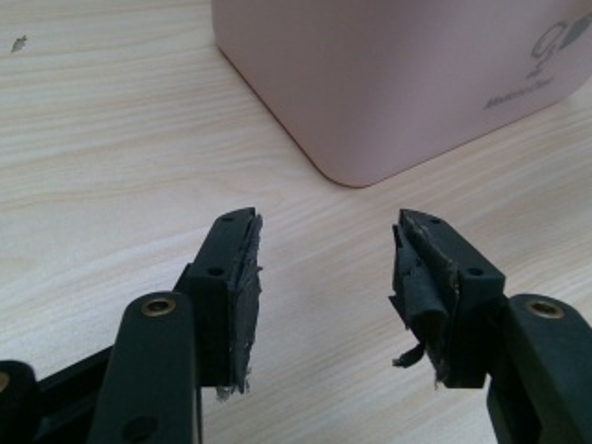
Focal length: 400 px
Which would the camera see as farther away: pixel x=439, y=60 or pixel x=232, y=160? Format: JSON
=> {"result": "pixel x=232, y=160"}
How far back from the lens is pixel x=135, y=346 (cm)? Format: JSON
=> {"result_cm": 6.0}
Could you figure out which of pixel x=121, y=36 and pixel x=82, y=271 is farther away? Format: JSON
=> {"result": "pixel x=121, y=36"}
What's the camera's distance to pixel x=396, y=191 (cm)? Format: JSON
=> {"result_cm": 20.0}
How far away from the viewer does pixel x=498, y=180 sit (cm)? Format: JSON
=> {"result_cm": 21.6}
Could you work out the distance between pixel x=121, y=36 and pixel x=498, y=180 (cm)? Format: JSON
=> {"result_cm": 23.3}
